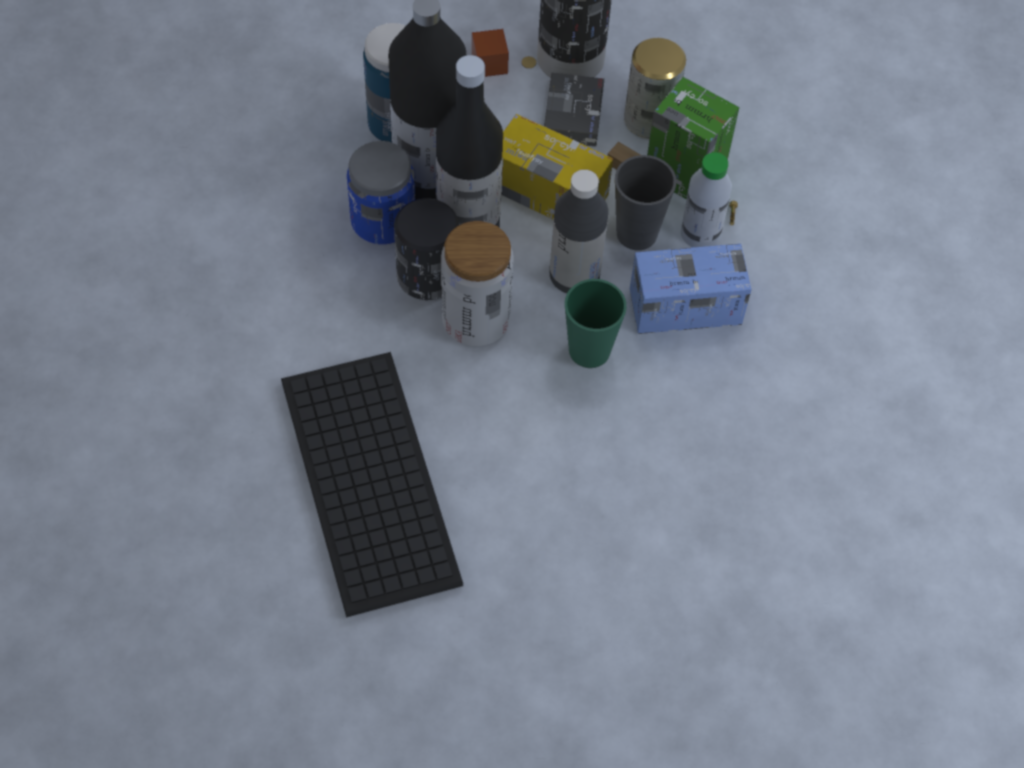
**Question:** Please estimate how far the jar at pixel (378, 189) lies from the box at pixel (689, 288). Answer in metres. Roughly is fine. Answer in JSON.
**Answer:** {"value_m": 0.4}

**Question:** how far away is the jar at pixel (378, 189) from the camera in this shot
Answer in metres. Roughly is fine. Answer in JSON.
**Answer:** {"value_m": 2.0}

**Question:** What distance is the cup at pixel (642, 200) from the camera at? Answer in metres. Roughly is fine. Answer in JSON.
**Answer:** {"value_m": 2.1}

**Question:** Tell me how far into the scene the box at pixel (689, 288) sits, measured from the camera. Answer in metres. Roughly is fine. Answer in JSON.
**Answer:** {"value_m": 2.0}

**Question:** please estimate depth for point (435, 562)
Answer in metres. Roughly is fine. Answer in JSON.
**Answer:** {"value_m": 1.9}

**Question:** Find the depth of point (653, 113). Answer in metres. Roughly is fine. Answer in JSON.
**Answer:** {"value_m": 2.1}

